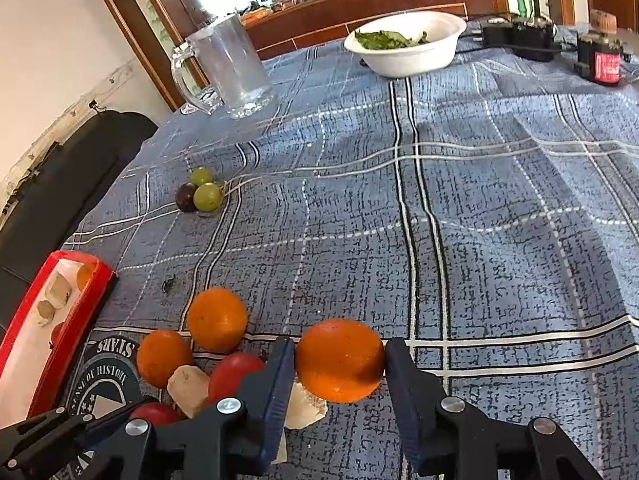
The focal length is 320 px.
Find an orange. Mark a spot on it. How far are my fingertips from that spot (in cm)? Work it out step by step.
Where the fingertips would meet: pixel (340, 351), depth ≈ 12.9 cm
Orange: pixel (340, 361), depth ≈ 10.9 cm
Forward = object depth - fingertip depth = 10.9 - 12.9 = -2.0 cm
Right of the fingertips ≈ 0.0 cm
Down from the fingertips ≈ -0.2 cm
Straight-line distance = sqrt(forward^2 + right^2 + down^2) = sqrt((-2.0)^2 + 0.0^2 + (-0.2)^2) = 2.0 cm
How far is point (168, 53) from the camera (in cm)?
114.4
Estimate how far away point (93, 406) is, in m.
0.18
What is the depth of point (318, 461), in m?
0.12
